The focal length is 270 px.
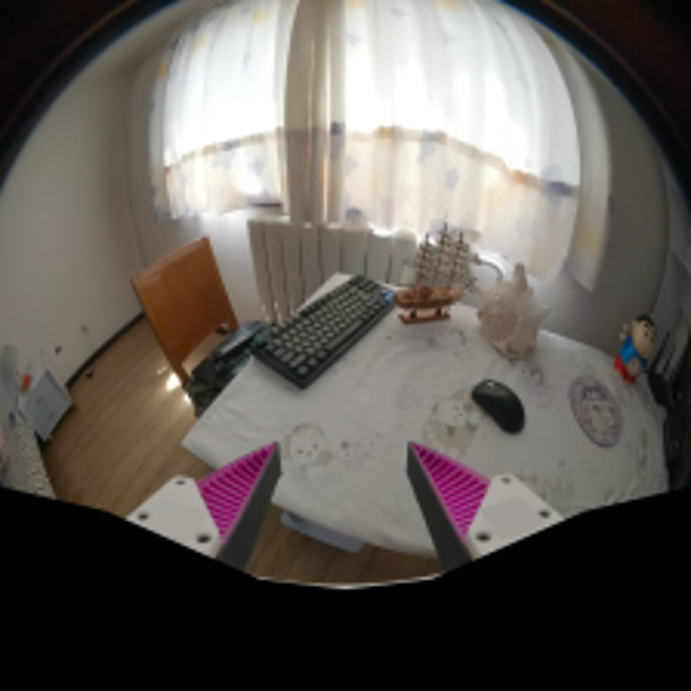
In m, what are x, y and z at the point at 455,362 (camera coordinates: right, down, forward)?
(0.224, 0.037, 0.523)

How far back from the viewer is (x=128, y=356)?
1521 millimetres

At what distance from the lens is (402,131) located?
58.3 cm

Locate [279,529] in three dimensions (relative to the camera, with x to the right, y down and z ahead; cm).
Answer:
(-27.4, 75.8, 89.0)

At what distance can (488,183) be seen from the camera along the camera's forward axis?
0.645 metres

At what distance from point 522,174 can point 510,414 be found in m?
0.647

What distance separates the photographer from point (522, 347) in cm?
51.8

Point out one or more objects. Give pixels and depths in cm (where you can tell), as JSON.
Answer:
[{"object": "orange-brown chair", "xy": [186, 300], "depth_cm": 78.8}, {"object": "wooden floor", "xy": [109, 448]}, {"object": "white table", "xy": [371, 417], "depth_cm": 42.1}, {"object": "dark keyboard", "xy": [322, 328], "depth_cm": 52.8}, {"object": "little model ship", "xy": [436, 279], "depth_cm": 55.4}, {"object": "mouse", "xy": [498, 402], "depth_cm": 41.2}]

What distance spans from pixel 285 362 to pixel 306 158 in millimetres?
639

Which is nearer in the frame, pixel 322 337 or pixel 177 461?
pixel 322 337

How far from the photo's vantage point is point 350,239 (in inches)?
34.08

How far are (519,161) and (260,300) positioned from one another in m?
1.185

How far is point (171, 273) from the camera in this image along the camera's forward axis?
697 millimetres

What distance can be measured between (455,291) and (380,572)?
1.040 metres

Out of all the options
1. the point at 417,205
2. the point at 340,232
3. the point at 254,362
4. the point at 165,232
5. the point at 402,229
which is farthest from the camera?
the point at 165,232

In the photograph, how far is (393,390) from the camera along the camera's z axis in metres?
0.466

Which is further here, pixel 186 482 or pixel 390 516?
pixel 390 516

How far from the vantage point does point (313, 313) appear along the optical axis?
56.1 cm
